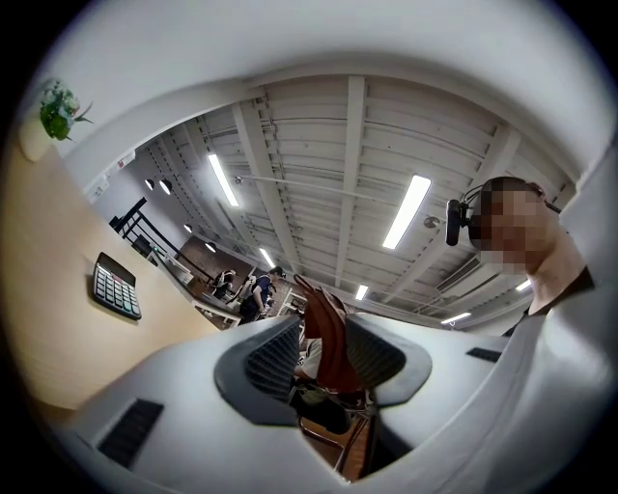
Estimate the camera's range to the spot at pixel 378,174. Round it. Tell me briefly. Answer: The estimated depth of the spot at pixel 378,174 from the camera is 191 centimetres.
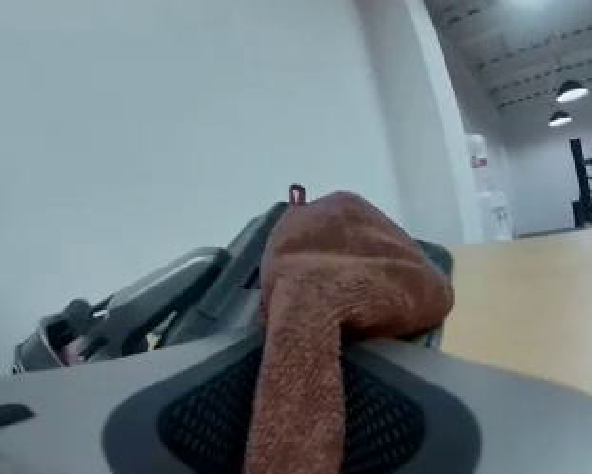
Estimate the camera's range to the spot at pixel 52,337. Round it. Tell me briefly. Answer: The estimated depth of the spot at pixel 52,337 from the camera is 16 centimetres.
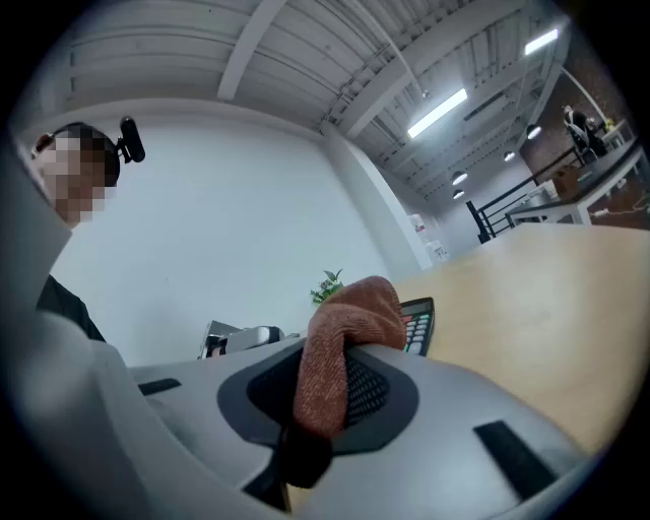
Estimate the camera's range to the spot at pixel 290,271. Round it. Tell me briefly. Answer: The estimated depth of the spot at pixel 290,271 from the camera is 80 centimetres.
